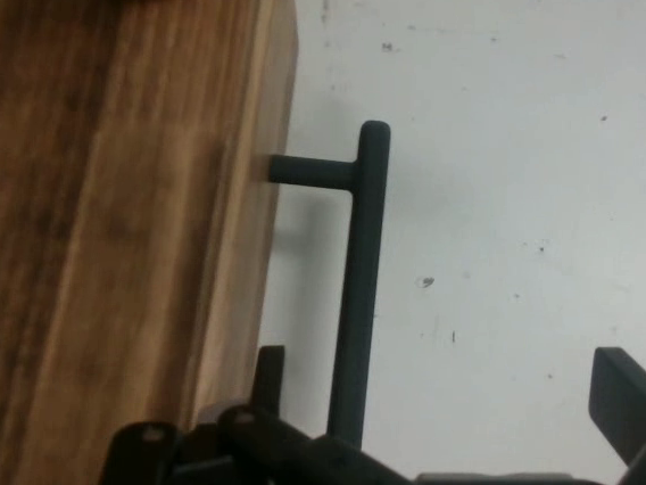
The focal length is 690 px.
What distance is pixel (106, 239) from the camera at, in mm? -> 240 millimeters from the camera.
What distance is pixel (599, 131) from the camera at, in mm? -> 398 millimeters from the camera.
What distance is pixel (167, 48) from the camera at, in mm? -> 257 millimeters from the camera.
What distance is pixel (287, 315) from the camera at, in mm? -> 376 millimeters from the camera.
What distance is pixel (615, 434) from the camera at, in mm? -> 162 millimeters from the camera.
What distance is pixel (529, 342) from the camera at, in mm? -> 367 millimeters from the camera.
